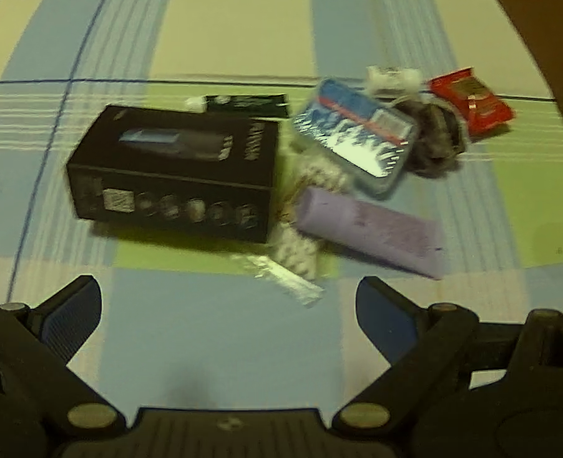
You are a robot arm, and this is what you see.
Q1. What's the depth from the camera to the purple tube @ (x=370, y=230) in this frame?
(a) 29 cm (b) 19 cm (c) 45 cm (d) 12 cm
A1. (a) 29 cm

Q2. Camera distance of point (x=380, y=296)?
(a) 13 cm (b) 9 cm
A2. (a) 13 cm

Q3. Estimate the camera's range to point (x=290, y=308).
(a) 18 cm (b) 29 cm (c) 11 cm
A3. (b) 29 cm

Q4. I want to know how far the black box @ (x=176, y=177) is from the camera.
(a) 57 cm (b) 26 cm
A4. (b) 26 cm

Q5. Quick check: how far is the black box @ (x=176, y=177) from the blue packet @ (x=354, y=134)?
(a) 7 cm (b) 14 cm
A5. (b) 14 cm

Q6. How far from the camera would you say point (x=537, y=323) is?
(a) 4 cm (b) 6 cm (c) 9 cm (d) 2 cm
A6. (c) 9 cm

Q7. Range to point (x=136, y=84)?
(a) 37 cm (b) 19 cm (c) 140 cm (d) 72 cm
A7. (a) 37 cm

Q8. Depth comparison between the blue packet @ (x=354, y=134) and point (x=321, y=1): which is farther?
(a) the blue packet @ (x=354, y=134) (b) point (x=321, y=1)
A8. (b) point (x=321, y=1)

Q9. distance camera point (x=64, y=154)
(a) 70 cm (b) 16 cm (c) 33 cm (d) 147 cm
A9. (c) 33 cm

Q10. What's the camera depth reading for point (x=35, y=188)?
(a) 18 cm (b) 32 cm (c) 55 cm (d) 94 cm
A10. (b) 32 cm

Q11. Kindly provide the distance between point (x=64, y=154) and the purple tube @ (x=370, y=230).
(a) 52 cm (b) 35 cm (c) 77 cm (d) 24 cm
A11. (d) 24 cm

